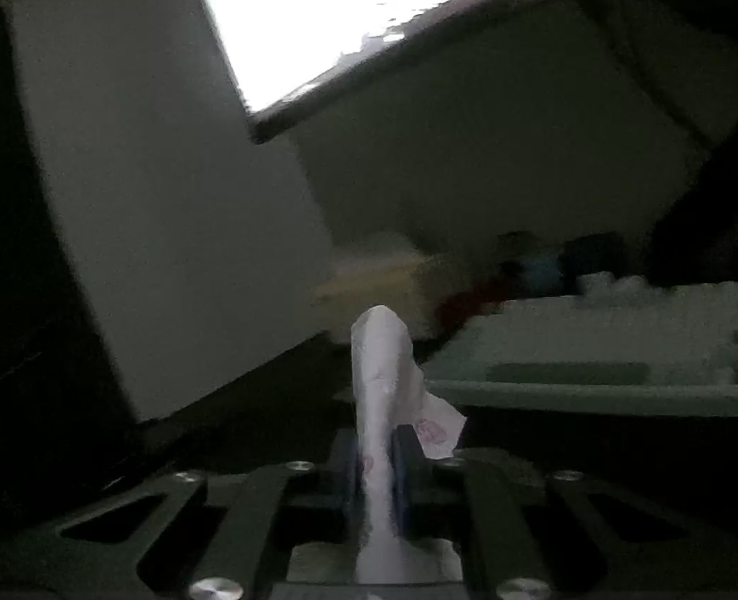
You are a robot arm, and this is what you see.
the spot at pixel (92, 200) observed depth	111.6cm
the spot at pixel (529, 48) camera depth	51.8cm
the spot at pixel (565, 355)-to-spot at pixel (594, 89) depth gap	14.6cm
the spot at pixel (701, 168) depth from viewpoint	43.8cm
depth reading for the spot at pixel (35, 262)	107.4cm
lens-to-spot at pixel (164, 386) distance	119.2cm
the spot at pixel (701, 168)–the spot at pixel (594, 89) distance	14.0cm
